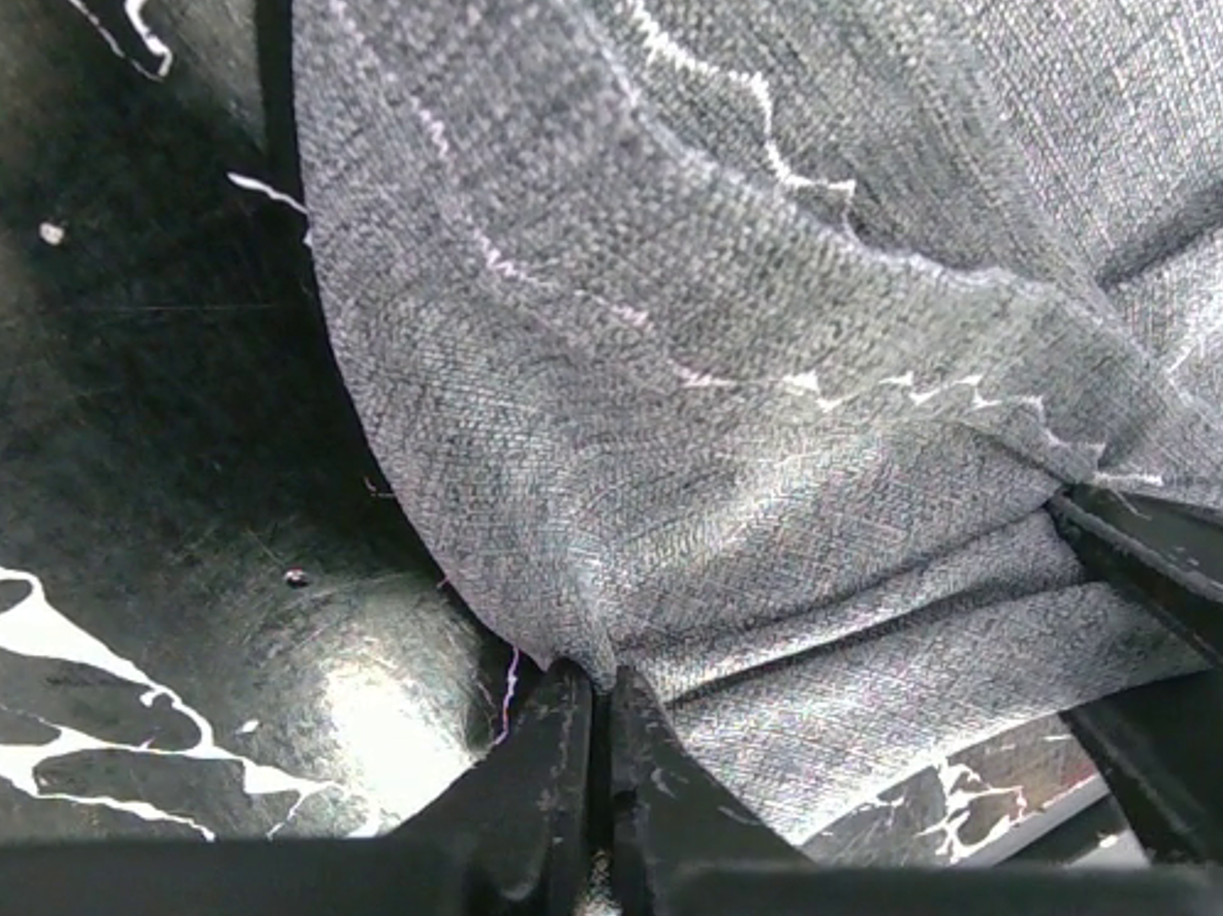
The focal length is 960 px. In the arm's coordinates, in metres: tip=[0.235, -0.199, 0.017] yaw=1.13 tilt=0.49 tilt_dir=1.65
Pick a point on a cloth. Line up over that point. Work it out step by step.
Cloth: pixel (745, 281)
Going straight down, the gripper lands at: (589, 657)
Gap right in the picture ≈ 0.014 m
Gap up in the picture ≈ 0.065 m
Picture right, in the arm's axes = (cos(yaw), sin(yaw)) = (cos(1.13), sin(1.13)) = (0.427, 0.904)
Picture up, in the arm's axes = (-sin(yaw), cos(yaw)) = (-0.904, 0.427)
Move = gap right × picture right + gap up × picture up = 0.014 × (0.427, 0.904) + 0.065 × (-0.904, 0.427) = (-0.053, 0.040) m
Goal = tip + move = (0.235, -0.199) + (-0.053, 0.040) = (0.182, -0.159) m
Distance to move = √((-0.053)² + 0.040²) = 0.066 m
Lined up before the move (within 0.02 m)? 0.066 ≥ 0.02, so no
